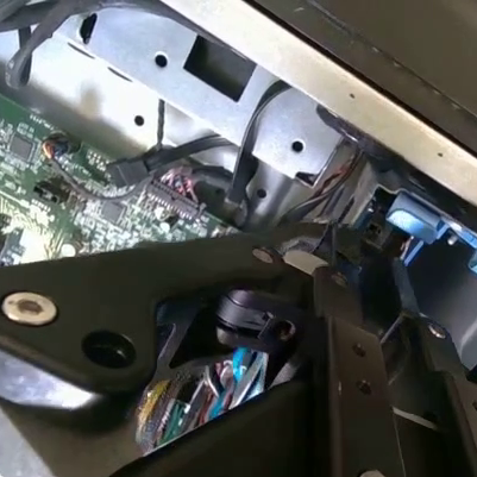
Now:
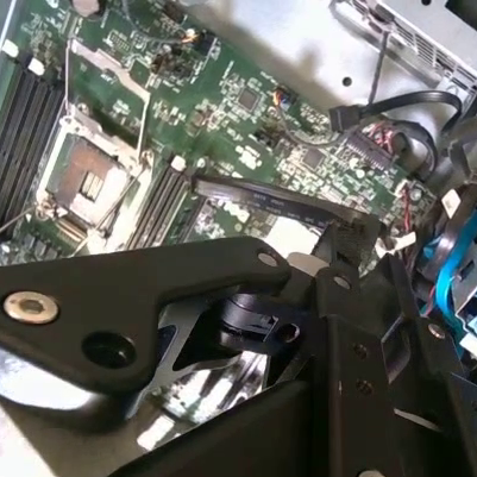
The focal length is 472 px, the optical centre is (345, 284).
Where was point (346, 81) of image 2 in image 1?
[138, 120]
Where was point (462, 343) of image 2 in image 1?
hidden
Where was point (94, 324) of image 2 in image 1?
on the gripper
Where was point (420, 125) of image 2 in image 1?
[224, 170]
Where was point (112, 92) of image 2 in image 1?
out of view
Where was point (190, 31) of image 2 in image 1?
out of view
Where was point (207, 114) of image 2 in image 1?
out of view
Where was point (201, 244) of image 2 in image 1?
on the gripper
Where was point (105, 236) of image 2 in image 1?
out of view
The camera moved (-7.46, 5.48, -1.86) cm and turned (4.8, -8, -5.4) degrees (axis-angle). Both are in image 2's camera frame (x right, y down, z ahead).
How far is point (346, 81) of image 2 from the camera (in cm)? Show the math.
Match in image 1: (138, 120)
Lens distortion: small
Corrected for the turn = (138, 120) rotated by (-4.8, 8, 5.4) degrees = (230, 155)
Shift in x = 230 - 346 = -116 px
Pixels from centre = 230 - 345 = -115 px
Depth = (focal length * move right - pixels from centre * move ahead) / shift = (472 * (-7.46) - (-115) * (-1.86)) / (-116) = (-3521.12 - 213.9) / (-116) = -3735.02 / (-116) = 32.2 cm
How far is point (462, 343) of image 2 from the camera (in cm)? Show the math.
Match in image 1: hidden, so can't triangulate
Depth by eye ~ 20.5 cm
